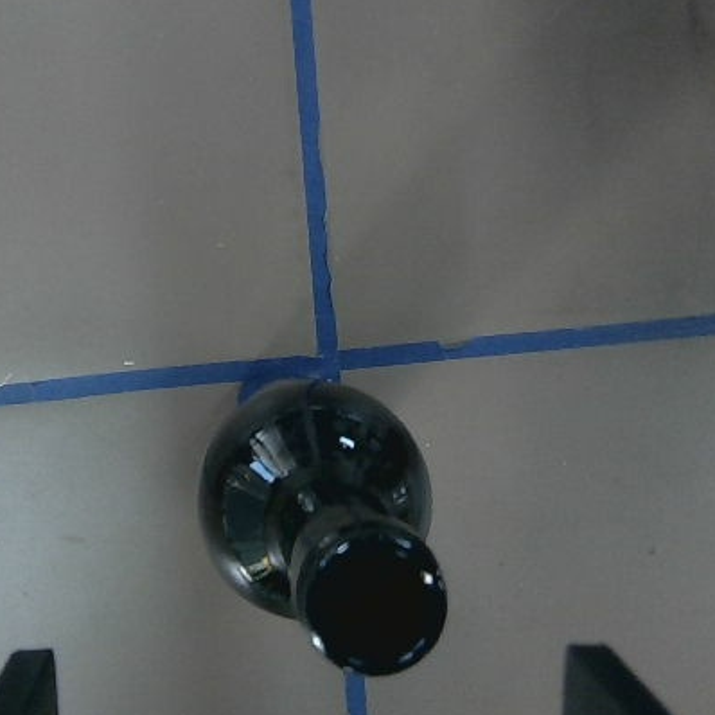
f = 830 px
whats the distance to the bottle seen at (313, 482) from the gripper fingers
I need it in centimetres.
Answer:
about 7 cm
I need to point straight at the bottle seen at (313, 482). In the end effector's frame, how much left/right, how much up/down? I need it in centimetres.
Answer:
right 1 cm; up 2 cm
